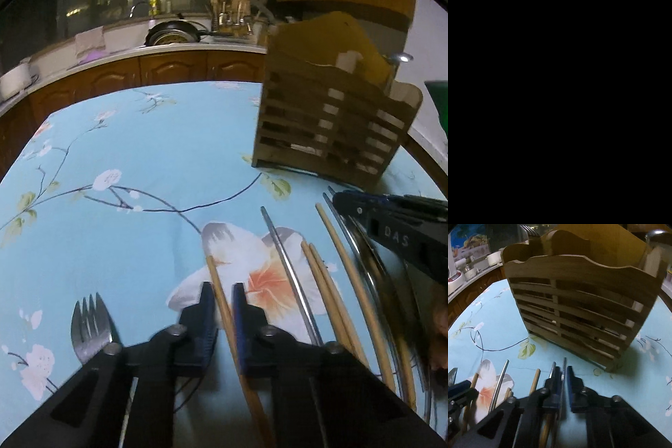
Prompt: Distance of the floral tablecloth at column 138, row 241 relative to the wooden chopstick at column 217, row 276?
Response: approx 6.4 cm

Prompt: Depth of the wooden chopstick at column 217, row 276 from the viewer?
Response: 13.8 cm.

Prompt: Which is farther out, the floral tablecloth at column 138, row 241 or the surface at column 163, row 396?
Response: The more distant is the floral tablecloth at column 138, row 241.

Prompt: I need the actual distance from the surface at column 267, row 238 to the surface at column 198, row 217, not the on-screen one.
Response: Somewhere around 5.6 cm.

Prompt: Along the viewing direction, how far away is the surface at column 324, row 280?
Response: It's roughly 13.8 cm from the lens.

